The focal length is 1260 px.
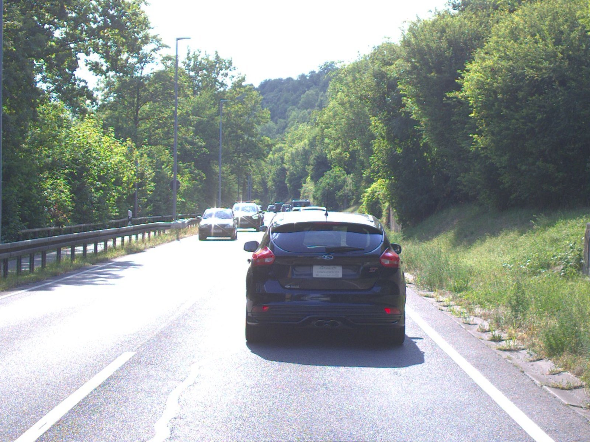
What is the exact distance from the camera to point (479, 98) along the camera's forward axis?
123ft

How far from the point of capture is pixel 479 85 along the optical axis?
35.3 meters

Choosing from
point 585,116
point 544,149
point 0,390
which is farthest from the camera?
point 544,149

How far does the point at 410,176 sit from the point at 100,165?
1349 centimetres

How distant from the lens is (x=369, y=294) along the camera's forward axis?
1317 cm

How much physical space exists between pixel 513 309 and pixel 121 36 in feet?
97.7

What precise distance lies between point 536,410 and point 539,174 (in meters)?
24.1

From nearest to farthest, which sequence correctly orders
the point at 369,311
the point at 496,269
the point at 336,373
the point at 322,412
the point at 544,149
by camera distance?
the point at 322,412
the point at 336,373
the point at 369,311
the point at 496,269
the point at 544,149

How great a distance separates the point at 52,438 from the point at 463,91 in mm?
34472

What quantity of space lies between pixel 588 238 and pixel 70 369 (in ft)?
45.9

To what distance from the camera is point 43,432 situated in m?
8.42

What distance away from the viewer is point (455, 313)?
60.2 ft

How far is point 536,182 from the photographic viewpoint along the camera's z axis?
34.3 m

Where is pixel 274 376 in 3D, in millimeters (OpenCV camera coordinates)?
(-186, 1381, 11301)

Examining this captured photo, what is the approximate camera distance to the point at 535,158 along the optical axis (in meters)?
34.4

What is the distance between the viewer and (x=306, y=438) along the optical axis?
26.9 ft

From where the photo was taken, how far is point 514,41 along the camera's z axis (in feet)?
114

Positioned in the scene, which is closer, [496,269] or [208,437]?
[208,437]

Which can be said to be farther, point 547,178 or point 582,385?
point 547,178

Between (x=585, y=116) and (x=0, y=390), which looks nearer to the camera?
(x=0, y=390)

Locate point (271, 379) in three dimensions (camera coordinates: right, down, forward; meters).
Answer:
(-0.21, 1.38, 11.08)

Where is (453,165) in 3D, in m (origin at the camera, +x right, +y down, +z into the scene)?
(6.20, -2.18, 49.50)

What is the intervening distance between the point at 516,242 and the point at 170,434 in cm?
2241
